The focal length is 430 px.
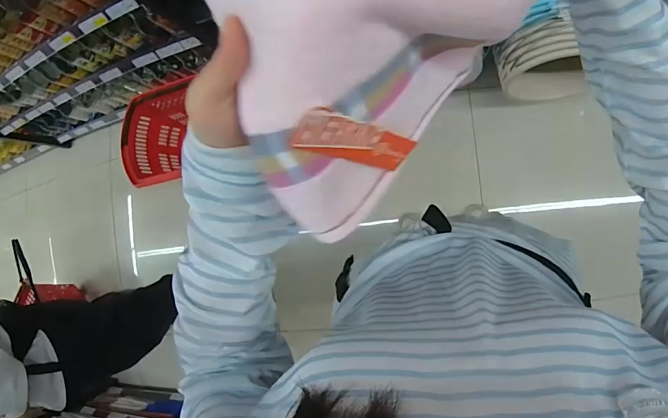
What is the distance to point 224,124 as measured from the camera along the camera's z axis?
22.1 cm

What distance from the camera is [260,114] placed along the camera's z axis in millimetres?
210

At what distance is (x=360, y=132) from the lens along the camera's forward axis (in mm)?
225

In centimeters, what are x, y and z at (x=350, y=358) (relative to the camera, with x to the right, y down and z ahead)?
(0.8, 9.2, 25.4)

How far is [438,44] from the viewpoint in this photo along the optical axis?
22.3cm

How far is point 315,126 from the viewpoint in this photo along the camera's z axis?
20.1cm

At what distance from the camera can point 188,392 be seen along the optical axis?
1.046 ft

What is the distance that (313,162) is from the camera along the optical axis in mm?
226

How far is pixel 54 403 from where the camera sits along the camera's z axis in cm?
80.9

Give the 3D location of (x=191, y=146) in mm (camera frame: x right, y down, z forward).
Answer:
(-89, -38, 250)

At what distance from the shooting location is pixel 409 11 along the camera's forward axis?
0.16m

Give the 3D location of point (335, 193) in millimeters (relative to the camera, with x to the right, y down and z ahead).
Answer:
(1, -9, 247)
